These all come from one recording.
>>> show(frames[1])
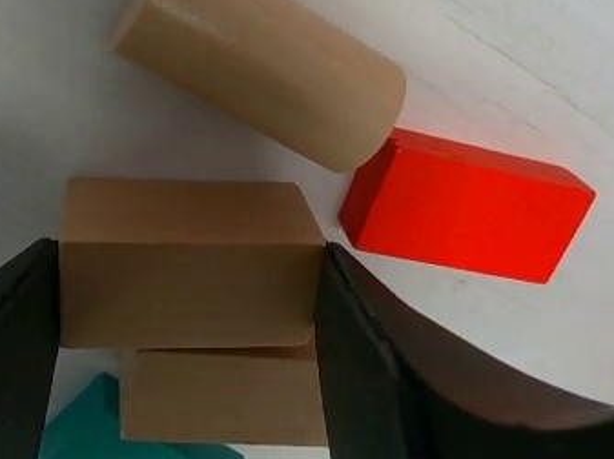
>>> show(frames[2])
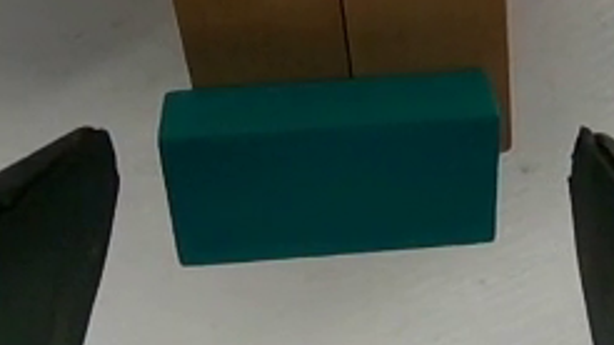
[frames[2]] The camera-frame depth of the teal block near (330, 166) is 0.145 m.
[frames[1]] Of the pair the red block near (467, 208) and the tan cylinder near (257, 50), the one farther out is the red block.
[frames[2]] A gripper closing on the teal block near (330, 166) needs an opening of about 0.027 m.
